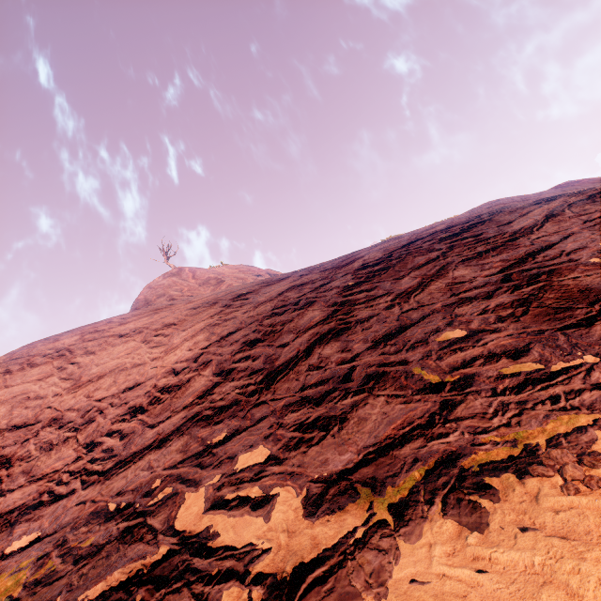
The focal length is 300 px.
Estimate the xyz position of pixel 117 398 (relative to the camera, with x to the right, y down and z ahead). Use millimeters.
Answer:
(-4713, 2532, 7754)

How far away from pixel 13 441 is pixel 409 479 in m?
9.50

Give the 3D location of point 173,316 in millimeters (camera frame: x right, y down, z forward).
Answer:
(-5051, 652, 11930)

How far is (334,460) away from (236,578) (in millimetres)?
1233

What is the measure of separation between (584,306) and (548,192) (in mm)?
13623

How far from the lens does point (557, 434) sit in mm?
2141

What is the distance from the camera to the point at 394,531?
195 cm

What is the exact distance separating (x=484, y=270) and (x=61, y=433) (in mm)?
9901

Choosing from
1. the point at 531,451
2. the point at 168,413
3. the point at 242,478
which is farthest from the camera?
the point at 168,413

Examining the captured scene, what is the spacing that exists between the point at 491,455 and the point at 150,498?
3.96 meters

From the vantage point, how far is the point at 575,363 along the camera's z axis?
8.95 ft

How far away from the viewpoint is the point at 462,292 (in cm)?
512

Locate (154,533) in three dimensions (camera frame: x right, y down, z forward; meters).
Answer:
(-1.51, 2.41, 3.11)

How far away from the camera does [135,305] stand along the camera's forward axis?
24.3 metres

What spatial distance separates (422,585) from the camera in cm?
154

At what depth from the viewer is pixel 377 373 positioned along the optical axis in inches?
162

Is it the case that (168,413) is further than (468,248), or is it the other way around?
(468,248)

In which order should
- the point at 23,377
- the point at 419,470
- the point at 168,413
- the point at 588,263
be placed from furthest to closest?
1. the point at 23,377
2. the point at 168,413
3. the point at 588,263
4. the point at 419,470

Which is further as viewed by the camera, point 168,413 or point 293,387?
point 168,413

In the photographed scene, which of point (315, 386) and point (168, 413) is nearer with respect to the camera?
point (315, 386)

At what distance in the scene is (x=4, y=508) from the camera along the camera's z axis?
5309 millimetres

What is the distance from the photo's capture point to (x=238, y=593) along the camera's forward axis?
1967 millimetres

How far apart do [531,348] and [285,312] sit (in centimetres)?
574
